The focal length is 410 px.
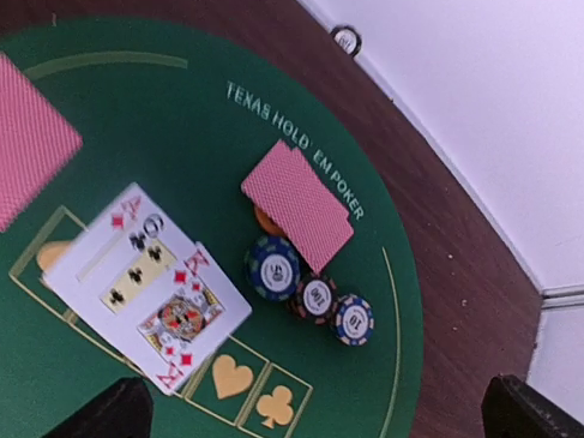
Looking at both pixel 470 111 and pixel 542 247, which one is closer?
pixel 470 111

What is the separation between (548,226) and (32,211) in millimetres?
600

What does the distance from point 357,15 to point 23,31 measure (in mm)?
334

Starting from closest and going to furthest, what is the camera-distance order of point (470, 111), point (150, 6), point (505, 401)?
point (505, 401)
point (150, 6)
point (470, 111)

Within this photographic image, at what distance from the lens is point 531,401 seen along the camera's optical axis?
75 millimetres

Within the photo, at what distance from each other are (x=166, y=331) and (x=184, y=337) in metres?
0.013

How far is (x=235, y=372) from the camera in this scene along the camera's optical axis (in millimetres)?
272

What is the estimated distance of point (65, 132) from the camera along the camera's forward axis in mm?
234

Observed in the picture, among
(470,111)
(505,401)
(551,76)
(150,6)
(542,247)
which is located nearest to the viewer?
(505,401)

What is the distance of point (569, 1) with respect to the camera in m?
0.276

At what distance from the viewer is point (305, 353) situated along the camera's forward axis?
30.7 cm

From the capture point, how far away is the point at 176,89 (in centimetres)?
28.6

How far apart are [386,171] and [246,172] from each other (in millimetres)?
161

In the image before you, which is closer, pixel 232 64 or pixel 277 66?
pixel 232 64

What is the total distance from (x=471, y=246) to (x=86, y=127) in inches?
17.04

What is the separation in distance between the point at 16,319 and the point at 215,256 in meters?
0.141

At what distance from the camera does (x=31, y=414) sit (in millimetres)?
192

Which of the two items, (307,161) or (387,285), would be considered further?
(387,285)

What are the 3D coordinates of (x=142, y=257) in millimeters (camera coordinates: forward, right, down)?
(252, -97, 26)

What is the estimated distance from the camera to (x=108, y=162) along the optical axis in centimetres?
24.9

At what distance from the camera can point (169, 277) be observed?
26.0 cm

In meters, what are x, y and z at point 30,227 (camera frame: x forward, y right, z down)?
(0.214, -0.159, 0.008)

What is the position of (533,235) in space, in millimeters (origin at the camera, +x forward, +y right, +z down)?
(533, 358, 30)
